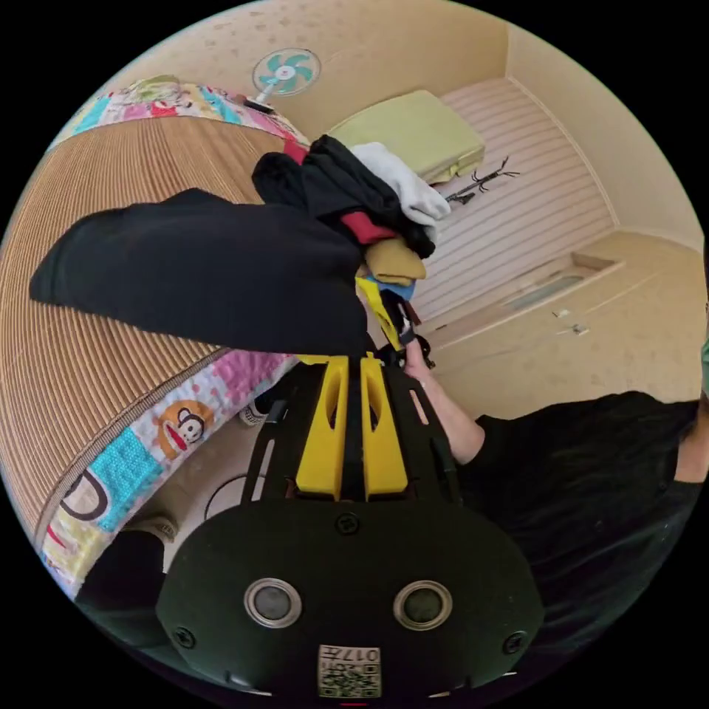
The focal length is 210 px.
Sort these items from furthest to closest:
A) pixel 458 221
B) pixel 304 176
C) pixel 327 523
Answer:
pixel 458 221
pixel 304 176
pixel 327 523

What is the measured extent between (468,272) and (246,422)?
2.66 metres

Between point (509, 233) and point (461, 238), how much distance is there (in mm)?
601

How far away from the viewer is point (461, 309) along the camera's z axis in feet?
8.10

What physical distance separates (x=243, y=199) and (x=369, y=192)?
0.969 feet

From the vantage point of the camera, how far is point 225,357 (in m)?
0.23

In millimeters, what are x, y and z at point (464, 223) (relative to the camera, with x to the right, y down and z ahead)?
(1221, -1562, 1893)

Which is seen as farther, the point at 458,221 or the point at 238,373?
the point at 458,221

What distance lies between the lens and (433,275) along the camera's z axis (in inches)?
94.95

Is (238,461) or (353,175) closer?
(353,175)

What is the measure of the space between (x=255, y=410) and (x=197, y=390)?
0.63 metres

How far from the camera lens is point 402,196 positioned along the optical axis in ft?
1.33

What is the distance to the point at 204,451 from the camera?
2.068ft

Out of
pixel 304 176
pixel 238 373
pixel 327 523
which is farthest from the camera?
pixel 304 176

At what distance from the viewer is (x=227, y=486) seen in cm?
64.3

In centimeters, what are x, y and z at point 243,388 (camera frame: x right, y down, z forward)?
(-15.1, 3.7, 25.2)

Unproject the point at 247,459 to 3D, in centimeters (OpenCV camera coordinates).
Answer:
(-46.3, 41.6, 75.4)

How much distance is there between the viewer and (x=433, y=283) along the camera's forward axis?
2.47 metres

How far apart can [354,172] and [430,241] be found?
332 mm

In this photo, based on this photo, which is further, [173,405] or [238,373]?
[238,373]

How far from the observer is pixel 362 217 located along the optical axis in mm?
446

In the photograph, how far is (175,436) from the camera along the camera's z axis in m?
0.17

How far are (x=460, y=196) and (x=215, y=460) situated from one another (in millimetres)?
2862
